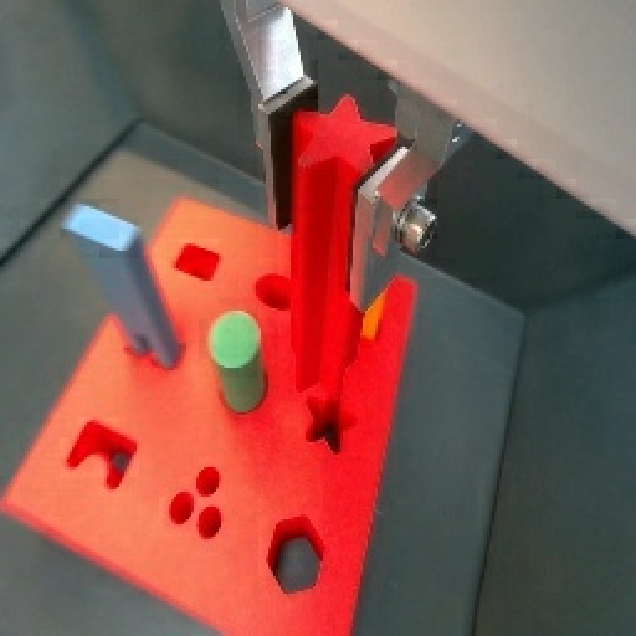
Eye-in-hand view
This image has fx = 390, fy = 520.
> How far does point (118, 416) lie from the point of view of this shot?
Estimated at 276 mm.
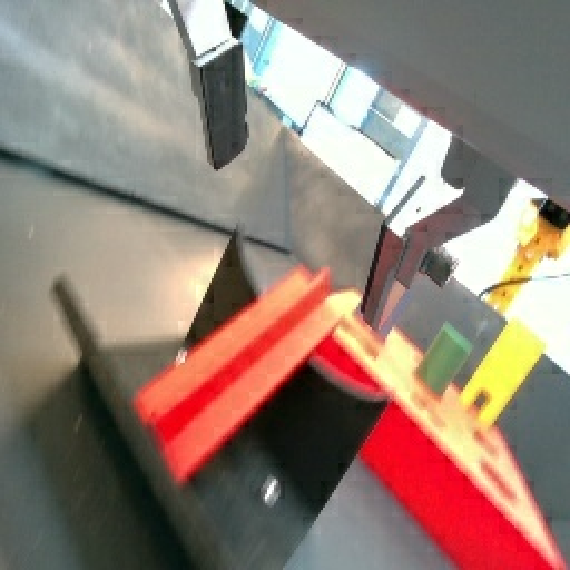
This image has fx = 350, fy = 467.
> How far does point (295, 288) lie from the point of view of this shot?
Estimated at 188 mm.
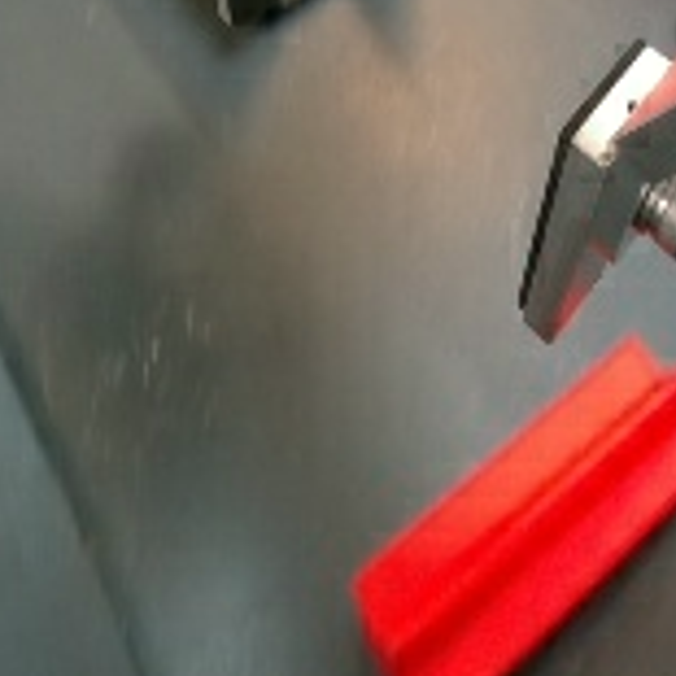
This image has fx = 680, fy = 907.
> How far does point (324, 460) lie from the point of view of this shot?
Estimated at 216 mm.
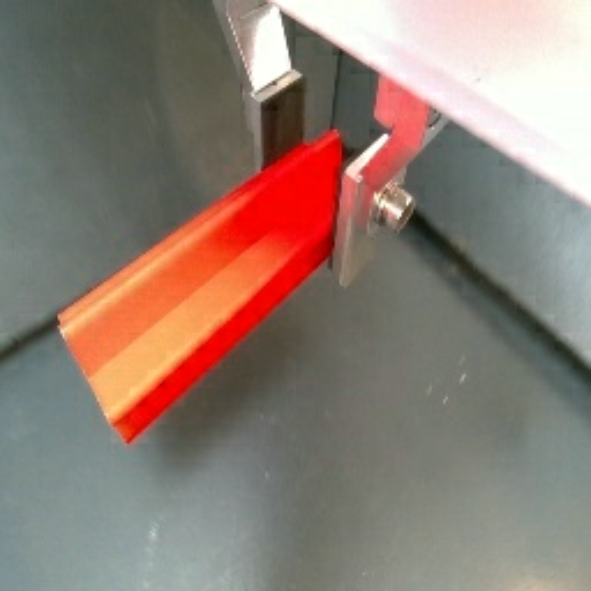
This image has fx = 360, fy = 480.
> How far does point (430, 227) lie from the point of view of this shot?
Estimated at 205 mm.
